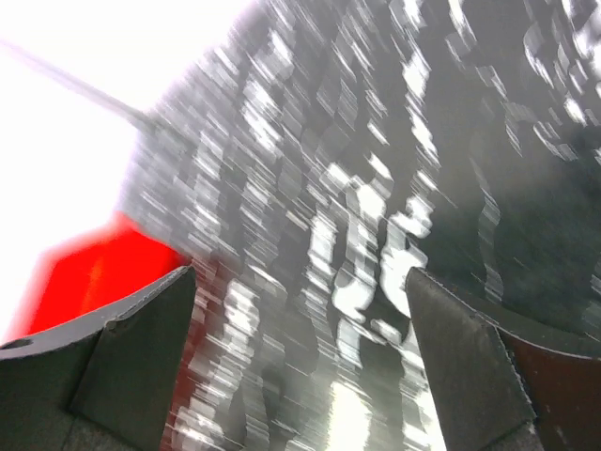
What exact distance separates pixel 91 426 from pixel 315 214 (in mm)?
258

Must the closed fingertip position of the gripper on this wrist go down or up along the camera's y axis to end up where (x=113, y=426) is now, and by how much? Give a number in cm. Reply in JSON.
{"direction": "down", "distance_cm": 2.7}

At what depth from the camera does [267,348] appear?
0.31 meters

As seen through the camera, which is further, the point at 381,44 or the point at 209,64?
the point at 209,64

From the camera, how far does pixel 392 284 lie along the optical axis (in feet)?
0.80

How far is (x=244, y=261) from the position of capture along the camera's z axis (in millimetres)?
376

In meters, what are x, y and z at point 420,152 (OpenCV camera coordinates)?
(0.085, -0.056, 0.268)

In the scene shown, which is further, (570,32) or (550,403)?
(570,32)

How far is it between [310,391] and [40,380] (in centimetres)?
22.2

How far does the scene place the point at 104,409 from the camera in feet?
0.27

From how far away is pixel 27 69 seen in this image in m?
0.76

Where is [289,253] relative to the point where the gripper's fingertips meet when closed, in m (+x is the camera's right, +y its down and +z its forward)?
(-0.011, 0.002, 0.182)

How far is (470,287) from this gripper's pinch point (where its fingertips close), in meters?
0.11

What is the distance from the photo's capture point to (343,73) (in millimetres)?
372

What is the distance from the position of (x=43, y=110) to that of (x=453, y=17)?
0.83 metres

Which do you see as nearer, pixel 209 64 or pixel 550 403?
pixel 550 403

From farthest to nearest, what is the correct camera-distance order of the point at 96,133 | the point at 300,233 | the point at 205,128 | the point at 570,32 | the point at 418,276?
the point at 96,133, the point at 205,128, the point at 300,233, the point at 570,32, the point at 418,276

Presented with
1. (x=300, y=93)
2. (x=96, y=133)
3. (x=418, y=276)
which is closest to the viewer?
(x=418, y=276)

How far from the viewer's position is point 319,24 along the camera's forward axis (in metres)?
0.44

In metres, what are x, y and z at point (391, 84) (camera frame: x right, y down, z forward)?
(0.075, -0.125, 0.315)

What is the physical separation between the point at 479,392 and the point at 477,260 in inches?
5.36

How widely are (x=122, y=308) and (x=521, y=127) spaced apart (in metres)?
0.23

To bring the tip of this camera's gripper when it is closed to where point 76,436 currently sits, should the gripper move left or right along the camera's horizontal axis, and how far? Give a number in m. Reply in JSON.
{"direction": "left", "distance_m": 0.045}

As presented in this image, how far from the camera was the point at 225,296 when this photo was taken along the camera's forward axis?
0.38 meters

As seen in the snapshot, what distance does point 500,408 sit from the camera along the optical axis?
79mm

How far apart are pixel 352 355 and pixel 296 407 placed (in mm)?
61

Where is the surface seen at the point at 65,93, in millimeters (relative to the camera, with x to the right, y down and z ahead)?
(-534, -304, 812)
